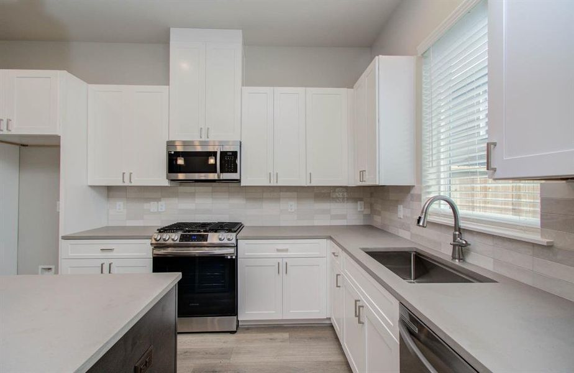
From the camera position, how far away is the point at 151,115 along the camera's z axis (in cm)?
273

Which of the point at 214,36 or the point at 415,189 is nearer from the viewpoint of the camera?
the point at 415,189

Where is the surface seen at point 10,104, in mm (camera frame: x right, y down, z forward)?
(-2441, -728, 2379)

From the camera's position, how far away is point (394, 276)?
1.26 metres

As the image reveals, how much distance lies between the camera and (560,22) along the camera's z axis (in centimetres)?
68

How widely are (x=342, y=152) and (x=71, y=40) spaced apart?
126 inches

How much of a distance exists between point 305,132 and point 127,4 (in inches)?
77.0

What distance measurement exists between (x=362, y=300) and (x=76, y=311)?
1.34m

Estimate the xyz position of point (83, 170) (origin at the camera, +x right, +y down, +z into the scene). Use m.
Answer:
(-2.01, -0.16, 2.65)

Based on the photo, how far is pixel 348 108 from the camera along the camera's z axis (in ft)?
9.09

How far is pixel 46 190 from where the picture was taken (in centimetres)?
285

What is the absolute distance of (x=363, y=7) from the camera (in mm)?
2400

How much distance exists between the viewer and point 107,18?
2576mm

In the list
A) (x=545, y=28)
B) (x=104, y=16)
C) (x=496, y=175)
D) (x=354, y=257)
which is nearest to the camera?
(x=545, y=28)

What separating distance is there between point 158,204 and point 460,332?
296 cm

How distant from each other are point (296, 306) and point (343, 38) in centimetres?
280

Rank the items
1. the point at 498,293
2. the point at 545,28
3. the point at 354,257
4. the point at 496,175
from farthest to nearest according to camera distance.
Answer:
the point at 354,257, the point at 498,293, the point at 496,175, the point at 545,28

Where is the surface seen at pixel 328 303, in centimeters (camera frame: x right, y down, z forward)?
(39, 108, 250)

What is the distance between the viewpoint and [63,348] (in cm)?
66

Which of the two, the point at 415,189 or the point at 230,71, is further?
the point at 230,71

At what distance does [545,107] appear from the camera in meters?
0.71

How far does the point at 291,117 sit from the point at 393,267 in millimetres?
1701

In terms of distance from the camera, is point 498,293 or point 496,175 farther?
point 498,293
